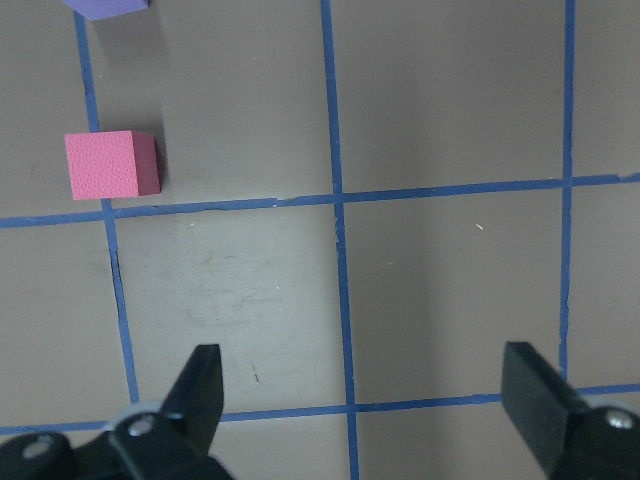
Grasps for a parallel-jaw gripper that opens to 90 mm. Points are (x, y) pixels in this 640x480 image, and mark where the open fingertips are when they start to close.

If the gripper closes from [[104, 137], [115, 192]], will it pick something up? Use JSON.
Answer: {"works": false, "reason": "too_narrow"}

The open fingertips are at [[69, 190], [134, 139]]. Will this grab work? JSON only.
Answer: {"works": false, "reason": "finger_hits_object"}

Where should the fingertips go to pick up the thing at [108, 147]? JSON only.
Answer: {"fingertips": [[120, 126], [127, 201]]}

